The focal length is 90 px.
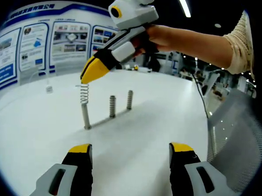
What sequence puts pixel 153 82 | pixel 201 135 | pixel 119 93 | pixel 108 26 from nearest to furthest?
1. pixel 201 135
2. pixel 119 93
3. pixel 153 82
4. pixel 108 26

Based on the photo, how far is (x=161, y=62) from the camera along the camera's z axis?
7.948 feet

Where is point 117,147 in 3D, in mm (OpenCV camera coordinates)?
(-24, 90, 153)

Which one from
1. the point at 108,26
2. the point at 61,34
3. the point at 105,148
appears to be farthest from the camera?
the point at 108,26

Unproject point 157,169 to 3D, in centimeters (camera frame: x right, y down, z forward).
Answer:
(4.4, 11.4, 11.4)

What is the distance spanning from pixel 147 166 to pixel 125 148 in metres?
0.052

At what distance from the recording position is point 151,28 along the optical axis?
12.5cm

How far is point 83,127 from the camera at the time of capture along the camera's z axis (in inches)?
7.32

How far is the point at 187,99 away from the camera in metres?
0.455

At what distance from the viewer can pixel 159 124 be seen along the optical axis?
23.4cm

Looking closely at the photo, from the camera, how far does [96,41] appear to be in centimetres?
196.1

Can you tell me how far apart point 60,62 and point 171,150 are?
3.816 feet

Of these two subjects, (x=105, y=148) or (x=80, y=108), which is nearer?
(x=105, y=148)

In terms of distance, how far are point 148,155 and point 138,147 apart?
24mm

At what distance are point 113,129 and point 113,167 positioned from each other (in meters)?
0.092

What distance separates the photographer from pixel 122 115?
0.837 feet

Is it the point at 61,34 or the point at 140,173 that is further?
the point at 61,34

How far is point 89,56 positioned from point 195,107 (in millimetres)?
2364

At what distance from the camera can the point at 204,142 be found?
0.541 feet

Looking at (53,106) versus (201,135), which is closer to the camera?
(201,135)

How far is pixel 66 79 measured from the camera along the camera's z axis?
1.964ft

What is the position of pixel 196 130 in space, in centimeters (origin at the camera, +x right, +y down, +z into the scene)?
(19.1, 9.1, 21.1)

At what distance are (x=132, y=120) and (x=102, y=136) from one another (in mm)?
92
